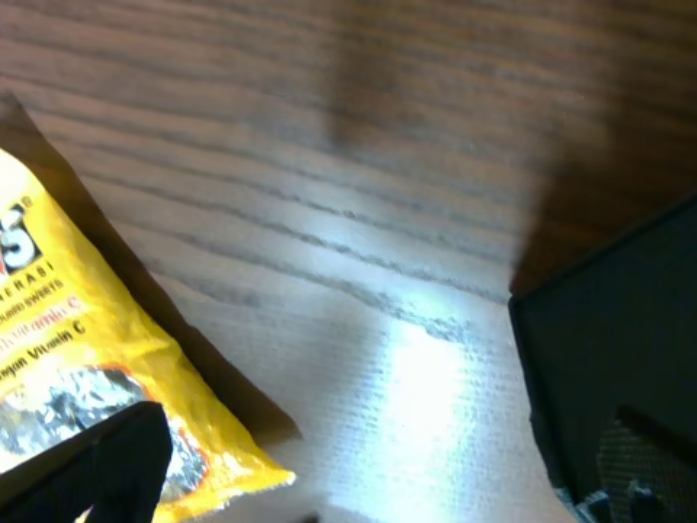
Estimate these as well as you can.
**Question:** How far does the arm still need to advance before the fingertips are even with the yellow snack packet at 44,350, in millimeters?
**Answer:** Looking down the gripper's axis, the fingertips are behind the yellow snack packet at 44,350 by 66 mm.

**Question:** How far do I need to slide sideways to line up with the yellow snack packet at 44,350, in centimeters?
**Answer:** The lateral offset of the yellow snack packet at 44,350 from the gripper fingertips is 12.1 cm to the left.

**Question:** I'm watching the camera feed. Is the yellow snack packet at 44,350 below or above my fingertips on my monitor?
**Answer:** The yellow snack packet at 44,350 appears above the fingertips in the 2D image.

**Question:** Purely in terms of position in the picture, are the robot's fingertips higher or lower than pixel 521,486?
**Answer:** In the picture, the robot's fingertips appear higher than pixel 521,486.

